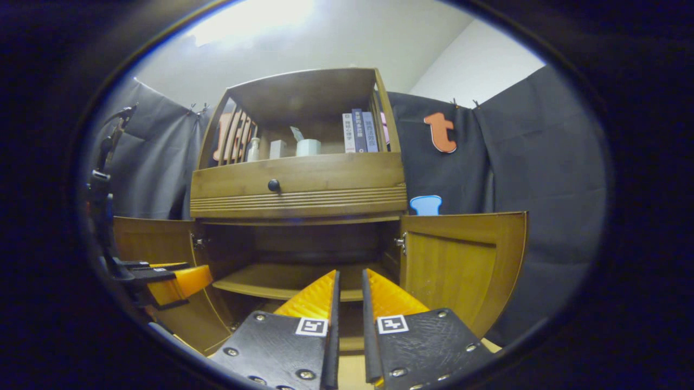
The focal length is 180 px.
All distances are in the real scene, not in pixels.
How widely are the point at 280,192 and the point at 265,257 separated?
0.168 meters

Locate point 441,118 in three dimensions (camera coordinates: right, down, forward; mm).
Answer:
(206, -202, 303)

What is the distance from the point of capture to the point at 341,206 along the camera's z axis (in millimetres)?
101

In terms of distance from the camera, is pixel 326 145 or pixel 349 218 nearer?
pixel 349 218

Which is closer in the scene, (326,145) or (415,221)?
(415,221)

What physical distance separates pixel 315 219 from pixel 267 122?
0.212 metres

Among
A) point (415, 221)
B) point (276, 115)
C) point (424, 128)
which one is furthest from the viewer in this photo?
point (424, 128)

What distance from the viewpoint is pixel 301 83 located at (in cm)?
15.1

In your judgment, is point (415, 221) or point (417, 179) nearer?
point (415, 221)

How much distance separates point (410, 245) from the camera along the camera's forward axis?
10.0cm

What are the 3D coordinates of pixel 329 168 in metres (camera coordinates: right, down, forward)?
(-0.011, -0.021, 0.105)

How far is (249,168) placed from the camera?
10.2 centimetres

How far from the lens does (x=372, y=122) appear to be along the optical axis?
190 mm

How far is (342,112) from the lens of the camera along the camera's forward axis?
217 mm

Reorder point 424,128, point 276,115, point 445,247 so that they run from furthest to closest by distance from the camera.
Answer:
1. point 424,128
2. point 276,115
3. point 445,247

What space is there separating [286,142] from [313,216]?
0.173 metres

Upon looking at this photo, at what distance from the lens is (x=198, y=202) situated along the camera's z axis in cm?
9.7

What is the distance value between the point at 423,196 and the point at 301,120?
0.771 feet

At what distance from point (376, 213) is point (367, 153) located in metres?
0.045

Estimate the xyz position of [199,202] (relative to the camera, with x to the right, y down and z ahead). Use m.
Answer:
(-0.113, 0.003, 0.097)

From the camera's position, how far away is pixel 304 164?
4.11 inches

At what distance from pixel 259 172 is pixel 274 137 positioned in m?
0.156

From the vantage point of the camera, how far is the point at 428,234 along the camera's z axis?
3.17 inches
